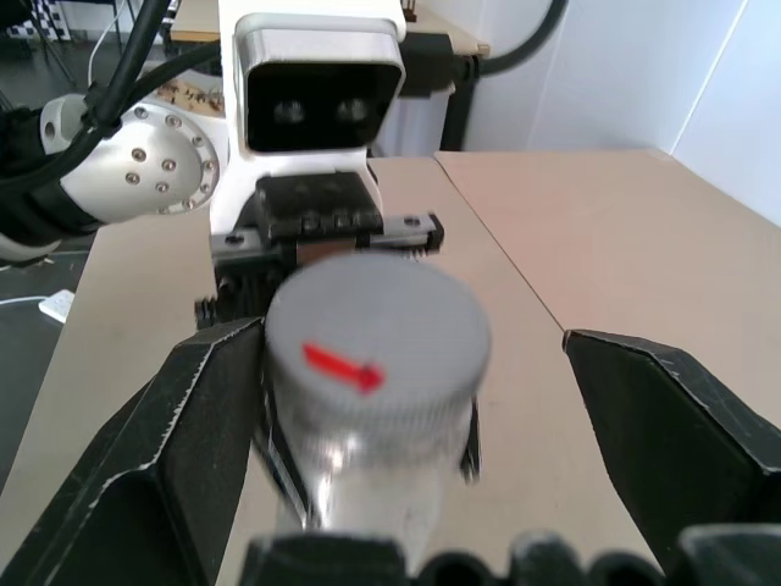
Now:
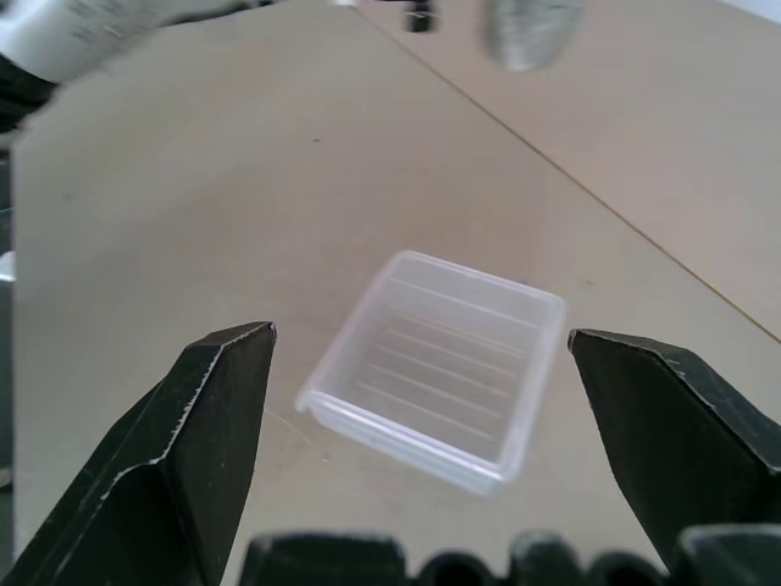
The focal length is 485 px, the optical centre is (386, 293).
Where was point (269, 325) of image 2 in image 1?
on the gripper
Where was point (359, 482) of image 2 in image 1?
out of view
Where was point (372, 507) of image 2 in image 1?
out of view
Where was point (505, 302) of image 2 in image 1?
out of view
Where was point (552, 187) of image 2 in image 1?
hidden
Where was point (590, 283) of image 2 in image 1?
out of view
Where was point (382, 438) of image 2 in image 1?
out of view
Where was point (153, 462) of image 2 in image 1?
on the gripper
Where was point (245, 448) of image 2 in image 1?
on the gripper
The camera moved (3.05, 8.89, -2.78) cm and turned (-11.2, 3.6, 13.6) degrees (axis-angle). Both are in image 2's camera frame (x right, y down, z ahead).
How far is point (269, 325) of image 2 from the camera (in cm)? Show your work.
Match in image 1: it moves with the camera, so can't triangulate
Estimated depth: about 9.9 cm
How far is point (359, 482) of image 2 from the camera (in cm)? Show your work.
Match in image 1: out of view, so can't triangulate
Estimated depth: about 23.0 cm
